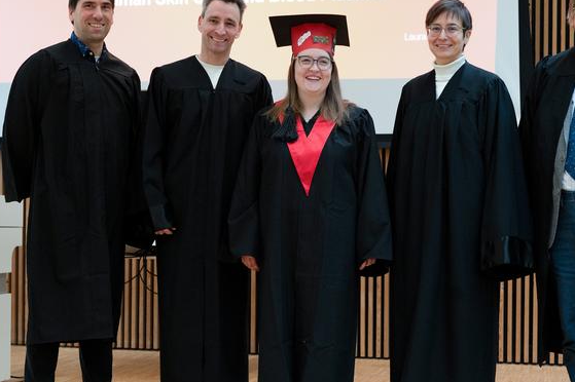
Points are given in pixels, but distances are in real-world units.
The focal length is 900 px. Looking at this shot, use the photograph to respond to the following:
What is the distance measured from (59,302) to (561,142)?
6.27 feet

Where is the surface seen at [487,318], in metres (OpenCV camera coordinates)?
(0.70, 0.45, 3.14)

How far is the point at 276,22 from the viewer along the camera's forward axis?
3298mm

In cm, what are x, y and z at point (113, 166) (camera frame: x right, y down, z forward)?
(-66, -9, 347)

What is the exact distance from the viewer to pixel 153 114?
11.4 feet

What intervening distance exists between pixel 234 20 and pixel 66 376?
242 centimetres

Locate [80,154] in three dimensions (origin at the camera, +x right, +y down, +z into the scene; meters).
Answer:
(-0.77, -0.14, 3.40)

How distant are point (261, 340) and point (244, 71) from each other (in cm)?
106

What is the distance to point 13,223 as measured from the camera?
15.7 ft

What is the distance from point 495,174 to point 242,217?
918mm

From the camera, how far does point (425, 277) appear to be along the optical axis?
10.3ft

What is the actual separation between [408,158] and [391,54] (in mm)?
2440

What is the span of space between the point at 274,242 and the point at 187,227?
1.27 ft

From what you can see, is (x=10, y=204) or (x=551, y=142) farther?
(x=10, y=204)

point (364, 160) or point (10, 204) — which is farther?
point (10, 204)

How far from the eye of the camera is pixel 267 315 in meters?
3.20

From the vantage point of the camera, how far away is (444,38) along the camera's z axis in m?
3.17

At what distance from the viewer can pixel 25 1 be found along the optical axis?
6.09 m

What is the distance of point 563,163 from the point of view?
10.2ft

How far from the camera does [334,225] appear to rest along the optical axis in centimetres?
319

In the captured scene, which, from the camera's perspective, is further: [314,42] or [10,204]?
[10,204]
